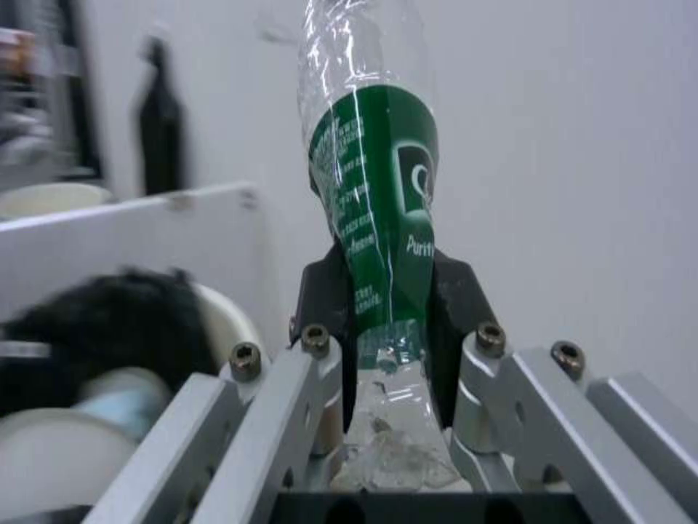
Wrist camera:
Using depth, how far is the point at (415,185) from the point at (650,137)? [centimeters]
About 38.3 cm.
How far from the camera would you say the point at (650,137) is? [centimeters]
It's 35.4 cm away.
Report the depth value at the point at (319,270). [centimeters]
About 11.0 cm from the camera.
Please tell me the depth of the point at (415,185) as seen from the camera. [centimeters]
10.7 cm.
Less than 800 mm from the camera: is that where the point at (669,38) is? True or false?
true
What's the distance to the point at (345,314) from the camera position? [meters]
Roughly 0.095 m from the viewpoint.
